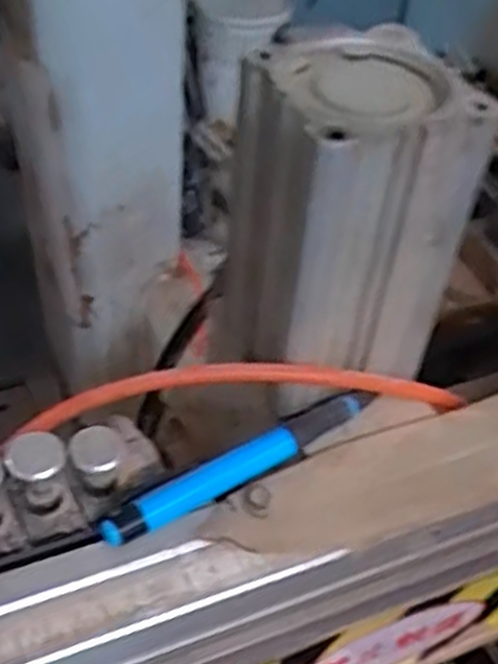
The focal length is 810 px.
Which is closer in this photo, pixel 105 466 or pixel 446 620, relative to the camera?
pixel 105 466

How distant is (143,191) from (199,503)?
2.070ft

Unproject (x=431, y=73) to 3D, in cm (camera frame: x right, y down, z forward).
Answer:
(5.9, -8.3, 27.6)

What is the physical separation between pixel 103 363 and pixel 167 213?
266 millimetres

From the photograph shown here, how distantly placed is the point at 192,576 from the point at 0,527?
6.9cm

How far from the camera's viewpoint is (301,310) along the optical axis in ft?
0.95

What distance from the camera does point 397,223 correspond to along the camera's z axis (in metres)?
0.28

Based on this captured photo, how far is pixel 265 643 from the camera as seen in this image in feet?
1.06

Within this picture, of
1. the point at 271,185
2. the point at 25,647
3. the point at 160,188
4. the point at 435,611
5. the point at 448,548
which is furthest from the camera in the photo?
the point at 160,188

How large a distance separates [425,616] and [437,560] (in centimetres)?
5.4

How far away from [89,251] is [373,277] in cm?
64.1

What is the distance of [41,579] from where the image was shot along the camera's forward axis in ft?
0.87

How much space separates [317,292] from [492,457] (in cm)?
9.8

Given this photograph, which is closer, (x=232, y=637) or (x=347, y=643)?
(x=232, y=637)

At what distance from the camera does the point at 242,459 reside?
29.5 cm

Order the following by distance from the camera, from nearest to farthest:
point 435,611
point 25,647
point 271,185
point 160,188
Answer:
point 25,647, point 271,185, point 435,611, point 160,188

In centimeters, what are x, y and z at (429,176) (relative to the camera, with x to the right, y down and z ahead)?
(5.7, -4.8, 26.6)

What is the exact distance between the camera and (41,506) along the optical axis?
0.28m

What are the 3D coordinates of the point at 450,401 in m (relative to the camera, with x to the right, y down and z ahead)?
(0.082, 0.029, 0.333)

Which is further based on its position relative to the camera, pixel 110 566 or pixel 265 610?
pixel 265 610

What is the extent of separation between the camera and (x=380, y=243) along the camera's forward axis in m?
0.28

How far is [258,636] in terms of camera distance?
1.040ft

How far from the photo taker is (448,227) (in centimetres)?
28.2
